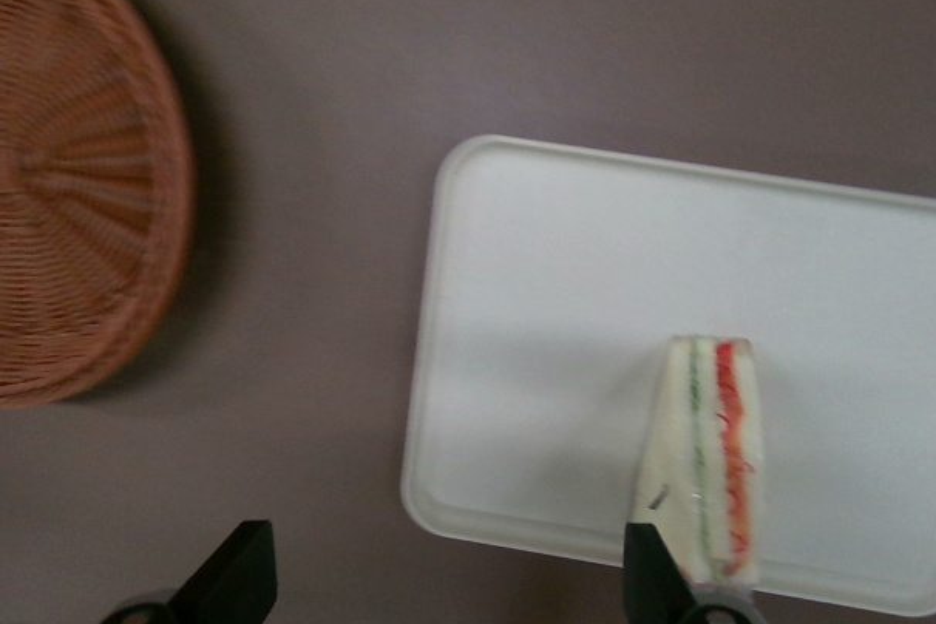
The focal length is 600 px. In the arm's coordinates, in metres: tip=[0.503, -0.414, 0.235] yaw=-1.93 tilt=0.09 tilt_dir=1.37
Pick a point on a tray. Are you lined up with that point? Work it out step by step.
Tray: at (575, 257)
Spot straight below the gripper: (509, 355)
Error right in the image ≈ 0.043 m
Error up in the image ≈ 0.063 m
Image right, in the arm's axes = (cos(yaw), sin(yaw)) = (cos(-1.93), sin(-1.93)) = (-0.352, -0.936)
Image up, in the arm's axes = (-sin(yaw), cos(yaw)) = (0.936, -0.352)
Move = error right × image right + error up × image up = 0.043 × (-0.352, -0.936) + 0.063 × (0.936, -0.352) = (0.044, -0.062) m
New position = tip + move = (0.503, -0.414) + (0.044, -0.062) = (0.547, -0.476) m
Length of the move = √(0.044² + (-0.062)²) = 0.076 m
Lined up (within 0.02 m)? 0.076 ≥ 0.02, so no
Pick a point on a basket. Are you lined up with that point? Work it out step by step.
Basket: at (94, 138)
Spot straight below the gripper: (509, 355)
Error right in the image ≈ -0.256 m
Error up in the image ≈ 0.140 m
Image right, in the arm's axes = (cos(yaw), sin(yaw)) = (cos(-1.93), sin(-1.93)) = (-0.352, -0.936)
Image up, in the arm's axes = (-sin(yaw), cos(yaw)) = (0.936, -0.352)
Move = error right × image right + error up × image up = -0.256 × (-0.352, -0.936) + 0.140 × (0.936, -0.352) = (0.221, 0.190) m
New position = tip + move = (0.503, -0.414) + (0.221, 0.190) = (0.724, -0.224) m
Length of the move = √(0.221² + 0.190²) = 0.291 m
Lined up (within 0.02 m)? 0.291 ≥ 0.02, so no
